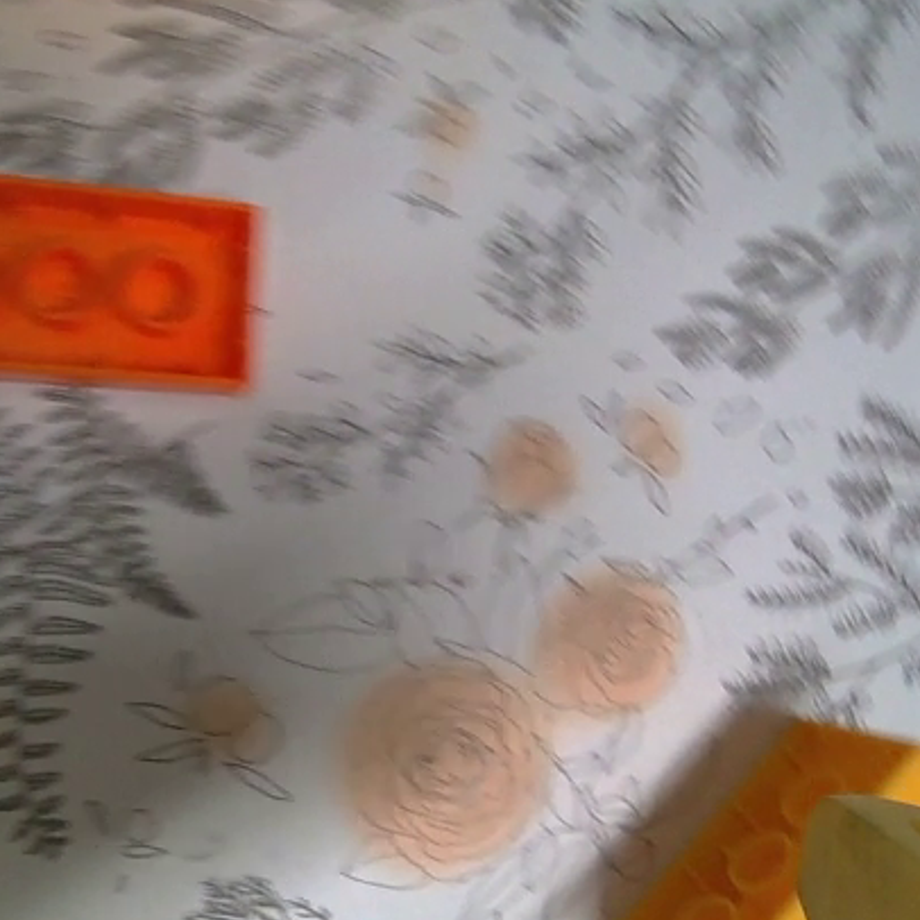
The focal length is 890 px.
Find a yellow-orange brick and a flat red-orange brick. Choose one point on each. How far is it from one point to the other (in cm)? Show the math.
Yellow-orange brick: at (744, 893), depth: about 15.6 cm
Flat red-orange brick: at (46, 307), depth: about 14.3 cm
Gap across the image: about 15.6 cm
Depth gap = 15.6 - 14.3 = 1.3 cm
Total distance = sqrt(gap across the image^2 + depth gap^2) = sqrt(15.6^2 + 1.3^2) = 15.7 cm
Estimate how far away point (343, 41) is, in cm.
16.9
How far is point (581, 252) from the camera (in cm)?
17.8
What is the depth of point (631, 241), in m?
0.18
